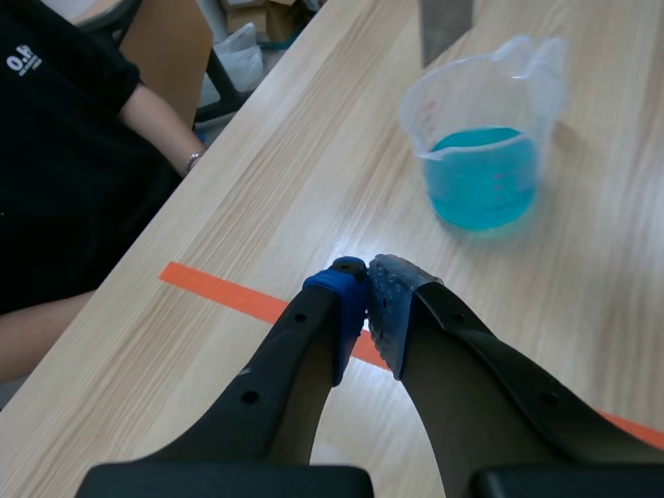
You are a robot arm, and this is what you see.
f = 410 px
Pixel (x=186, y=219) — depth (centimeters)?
About 40.4 cm
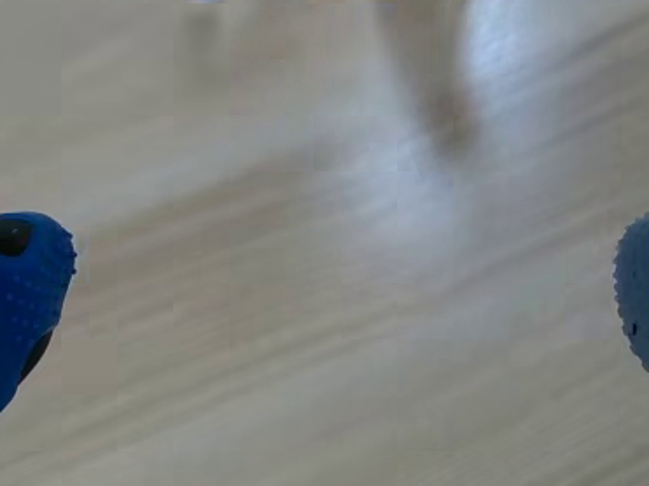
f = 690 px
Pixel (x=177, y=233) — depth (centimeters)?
About 26.1 cm
